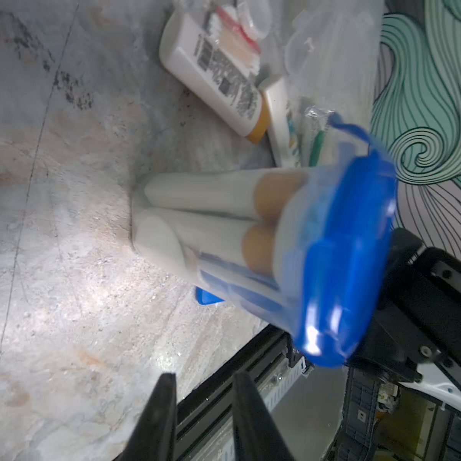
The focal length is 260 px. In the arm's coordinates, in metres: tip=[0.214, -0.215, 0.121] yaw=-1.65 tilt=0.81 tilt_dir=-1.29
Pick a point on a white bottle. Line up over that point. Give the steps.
White bottle: at (194, 60)
Where the gripper would land: (84, 289)
Gap right in the picture ≈ 0.077 m
Gap up in the picture ≈ 0.144 m
Picture right, in the arm's axes = (cos(yaw), sin(yaw)) = (cos(-1.65), sin(-1.65)) = (-0.079, -0.997)
Picture up, in the arm's axes = (-sin(yaw), cos(yaw)) = (0.997, -0.079)
Move = gap right · picture right + gap up · picture up = 0.077 · (-0.079, -0.997) + 0.144 · (0.997, -0.079) = (0.137, -0.088) m
New position = tip + move = (0.214, -0.215) + (0.137, -0.088) = (0.351, -0.303) m
Length of the move = √(0.137² + (-0.088)²) = 0.163 m
Lined up before moving (within 0.02 m)? 0.163 ≥ 0.02, so no
